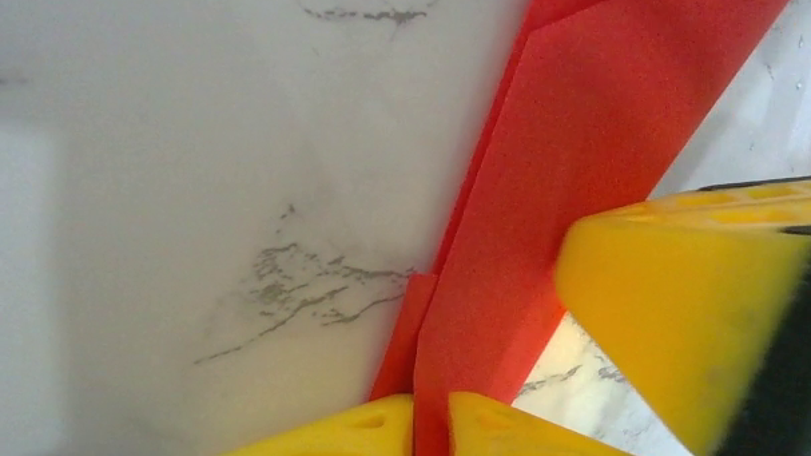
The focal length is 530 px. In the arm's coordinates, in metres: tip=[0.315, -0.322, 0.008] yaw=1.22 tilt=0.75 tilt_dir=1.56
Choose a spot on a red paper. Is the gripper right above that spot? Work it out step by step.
Red paper: at (631, 44)
Going straight down, the gripper lands at: (431, 419)
Error right in the image ≈ 0.043 m
Error up in the image ≈ 0.066 m
Image right, in the arm's axes = (cos(yaw), sin(yaw)) = (cos(1.22), sin(1.22)) = (0.344, 0.939)
Image up, in the arm's axes = (-sin(yaw), cos(yaw)) = (-0.939, 0.344)
Move = error right × image right + error up × image up = 0.043 × (0.344, 0.939) + 0.066 × (-0.939, 0.344) = (-0.047, 0.063) m
New position = tip + move = (0.315, -0.322) + (-0.047, 0.063) = (0.268, -0.259) m
Length of the move = √((-0.047)² + 0.063²) = 0.079 m
Lined up (within 0.02 m)? 0.079 ≥ 0.02, so no
